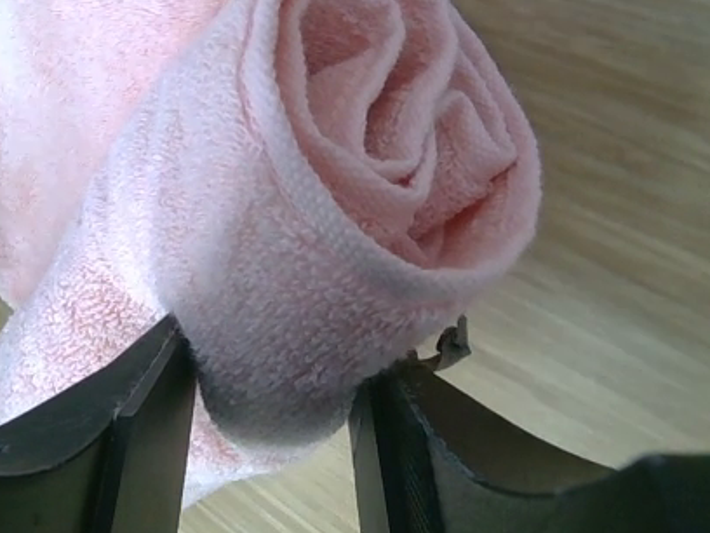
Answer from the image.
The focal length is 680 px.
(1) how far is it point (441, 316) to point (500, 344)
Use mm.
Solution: ~65mm
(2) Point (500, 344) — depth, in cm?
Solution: ~17.3cm
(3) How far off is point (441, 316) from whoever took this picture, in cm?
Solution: ~11.3cm
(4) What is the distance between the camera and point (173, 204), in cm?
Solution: ~12.0cm
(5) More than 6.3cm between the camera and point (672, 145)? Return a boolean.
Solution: true
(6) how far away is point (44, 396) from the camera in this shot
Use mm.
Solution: ~169mm
